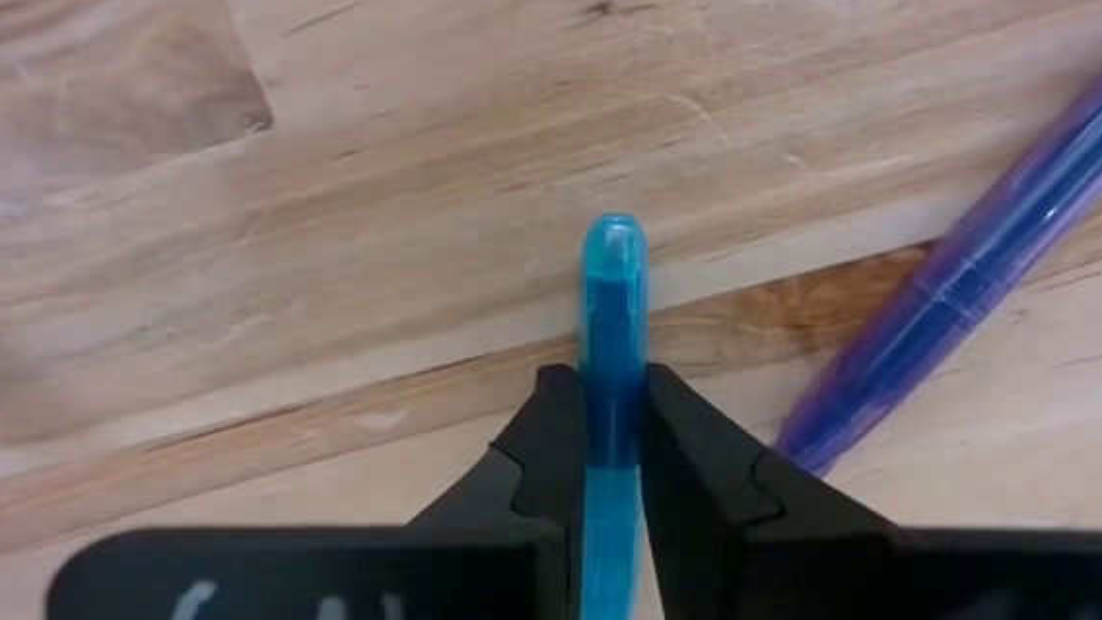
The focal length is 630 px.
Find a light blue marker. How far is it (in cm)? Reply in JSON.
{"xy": [613, 325], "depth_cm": 8.4}
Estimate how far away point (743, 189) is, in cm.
7.7
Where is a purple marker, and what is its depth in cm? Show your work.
Pixel: (994, 255)
Edge pixels: (964, 216), (1025, 274)
Apparent size = sqrt((1025 - 964)^2 + (274 - 216)^2) = 84 px
Real size: about 1.1 cm
Depth = focal length * real size / apparent size = 630 * 1.1 / 84 = 8.2 cm
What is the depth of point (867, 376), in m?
0.085
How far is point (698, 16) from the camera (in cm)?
6.9
